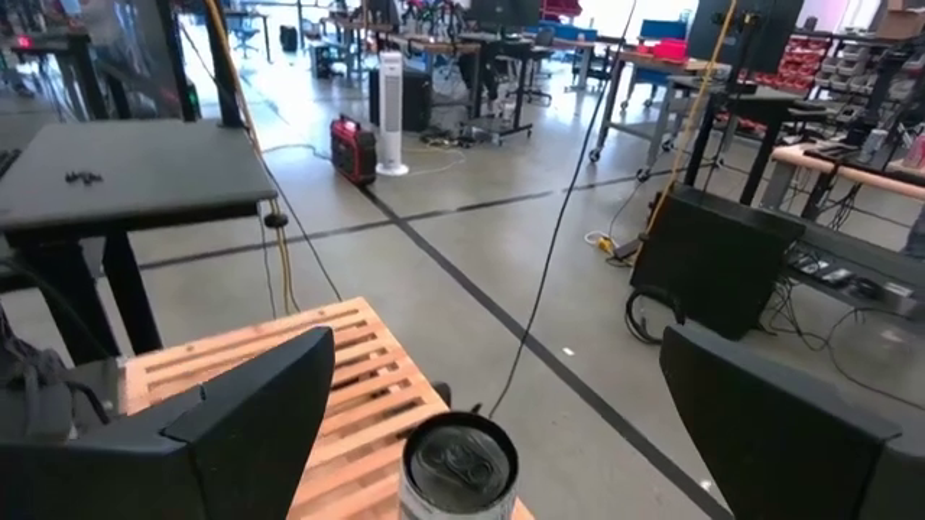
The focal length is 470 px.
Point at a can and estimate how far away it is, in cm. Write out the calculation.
Position in the image: (460, 464)
Edges: (402, 465), (518, 465)
Size in pixels = 518 - 402 = 116 px
Real size ~ 5.4 cm
Depth = focal length * real size / size in pixels = 470 * 5.4 / 116 = 21.9 cm
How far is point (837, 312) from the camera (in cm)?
246.3
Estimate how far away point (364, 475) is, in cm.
37.6
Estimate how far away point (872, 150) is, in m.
1.995
